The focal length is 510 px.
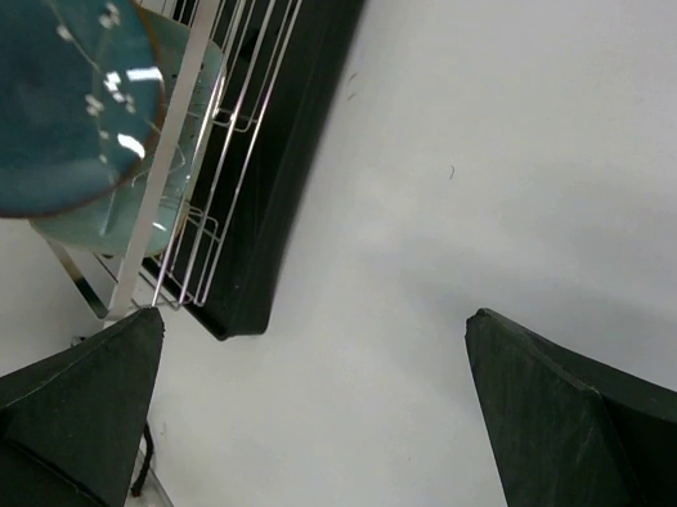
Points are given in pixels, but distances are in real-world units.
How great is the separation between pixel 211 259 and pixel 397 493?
0.243m

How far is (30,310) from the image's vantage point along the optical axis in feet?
2.537

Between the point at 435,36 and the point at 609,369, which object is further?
the point at 435,36

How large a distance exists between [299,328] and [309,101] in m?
0.191

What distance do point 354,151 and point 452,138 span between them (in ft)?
0.302

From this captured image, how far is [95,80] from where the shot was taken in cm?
36.4

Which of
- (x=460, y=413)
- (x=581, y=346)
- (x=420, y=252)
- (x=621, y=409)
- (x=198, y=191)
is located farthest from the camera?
(x=198, y=191)

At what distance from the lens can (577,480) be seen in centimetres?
8.9

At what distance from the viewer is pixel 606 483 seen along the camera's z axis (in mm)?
80

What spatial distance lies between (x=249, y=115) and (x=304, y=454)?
0.947 ft

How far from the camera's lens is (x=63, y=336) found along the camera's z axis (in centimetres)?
82.0

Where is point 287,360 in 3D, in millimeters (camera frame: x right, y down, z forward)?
(-45, 94, 444)

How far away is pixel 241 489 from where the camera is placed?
18.49 inches

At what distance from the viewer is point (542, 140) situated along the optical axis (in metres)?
0.307

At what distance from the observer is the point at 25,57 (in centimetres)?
34.2

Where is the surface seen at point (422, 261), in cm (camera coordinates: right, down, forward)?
(5.9, 0.6, 35.6)

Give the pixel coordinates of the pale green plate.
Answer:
(134, 207)

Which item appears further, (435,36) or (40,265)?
(40,265)
